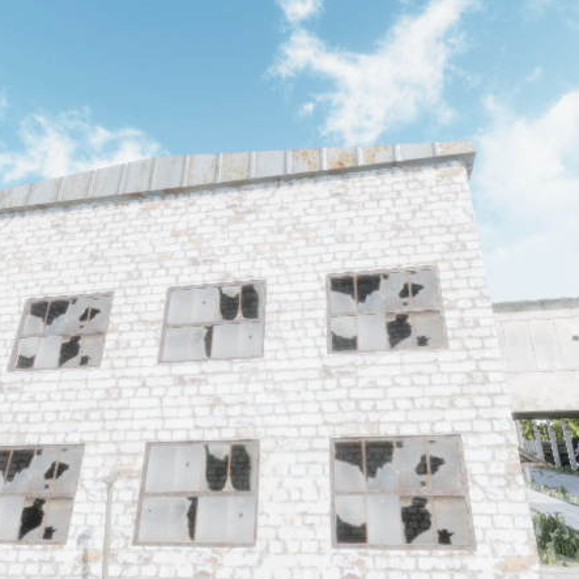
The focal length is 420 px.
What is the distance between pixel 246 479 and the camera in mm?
18905

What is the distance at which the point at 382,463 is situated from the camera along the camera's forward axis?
17.7 meters

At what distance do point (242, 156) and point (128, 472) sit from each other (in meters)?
8.94

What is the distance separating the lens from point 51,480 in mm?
20758

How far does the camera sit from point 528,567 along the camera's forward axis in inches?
313

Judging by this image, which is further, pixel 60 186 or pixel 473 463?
pixel 60 186

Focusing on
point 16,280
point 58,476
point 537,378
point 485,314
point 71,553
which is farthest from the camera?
point 58,476

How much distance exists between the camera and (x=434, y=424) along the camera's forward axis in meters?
9.17

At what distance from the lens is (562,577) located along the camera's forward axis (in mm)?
12403

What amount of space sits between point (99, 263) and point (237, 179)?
188 inches

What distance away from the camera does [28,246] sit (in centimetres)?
1390

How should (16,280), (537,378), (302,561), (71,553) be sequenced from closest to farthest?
1. (302,561)
2. (71,553)
3. (537,378)
4. (16,280)

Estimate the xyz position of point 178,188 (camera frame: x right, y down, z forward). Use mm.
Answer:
(-3333, -3111, 12934)

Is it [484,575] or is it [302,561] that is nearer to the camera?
[484,575]

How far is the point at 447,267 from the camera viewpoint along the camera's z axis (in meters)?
10.2

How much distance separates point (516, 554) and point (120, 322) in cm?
1074

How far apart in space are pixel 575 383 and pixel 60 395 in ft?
45.2

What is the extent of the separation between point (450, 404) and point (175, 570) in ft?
22.6

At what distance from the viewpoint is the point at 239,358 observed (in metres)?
10.9

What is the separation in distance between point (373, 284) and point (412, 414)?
11134 millimetres

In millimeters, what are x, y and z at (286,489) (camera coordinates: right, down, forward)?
(-9, 4358, 9549)

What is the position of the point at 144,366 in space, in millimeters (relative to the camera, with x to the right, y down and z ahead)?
(-3717, 1960, 11447)

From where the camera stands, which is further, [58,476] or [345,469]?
[58,476]
